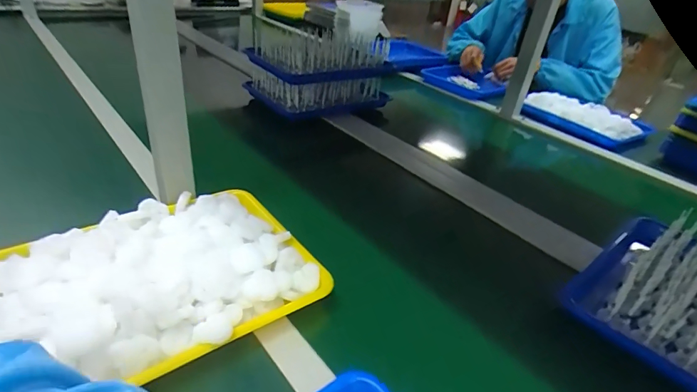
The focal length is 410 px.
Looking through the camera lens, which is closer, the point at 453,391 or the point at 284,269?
the point at 284,269

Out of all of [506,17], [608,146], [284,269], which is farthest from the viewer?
[506,17]

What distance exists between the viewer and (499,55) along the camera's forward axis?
1607mm

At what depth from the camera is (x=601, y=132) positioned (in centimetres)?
107.3

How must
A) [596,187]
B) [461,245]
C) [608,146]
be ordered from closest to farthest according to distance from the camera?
[461,245], [608,146], [596,187]

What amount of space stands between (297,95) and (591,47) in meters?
1.047

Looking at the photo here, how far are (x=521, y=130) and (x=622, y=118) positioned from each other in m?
0.271

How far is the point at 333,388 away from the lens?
0.364 meters

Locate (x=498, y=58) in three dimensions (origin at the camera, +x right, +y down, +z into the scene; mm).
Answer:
(591, -543, 1609)

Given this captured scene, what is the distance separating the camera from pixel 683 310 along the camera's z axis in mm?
512

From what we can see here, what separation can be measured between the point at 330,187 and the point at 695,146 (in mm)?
853

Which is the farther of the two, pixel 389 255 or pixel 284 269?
pixel 389 255

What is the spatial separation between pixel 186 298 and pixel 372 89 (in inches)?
31.09

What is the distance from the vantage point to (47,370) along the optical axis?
0.239 meters

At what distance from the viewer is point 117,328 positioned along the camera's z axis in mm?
372

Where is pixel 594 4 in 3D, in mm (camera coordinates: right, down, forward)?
(826, -644, 1374)

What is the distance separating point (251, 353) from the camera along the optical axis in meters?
0.419

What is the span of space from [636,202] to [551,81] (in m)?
0.477

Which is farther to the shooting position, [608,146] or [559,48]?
[559,48]

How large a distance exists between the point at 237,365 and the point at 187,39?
0.973 m

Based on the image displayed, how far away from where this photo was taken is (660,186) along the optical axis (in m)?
1.077

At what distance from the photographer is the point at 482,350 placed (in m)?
0.905

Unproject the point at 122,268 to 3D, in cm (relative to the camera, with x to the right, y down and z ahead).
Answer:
(-22.3, 7.2, 40.4)
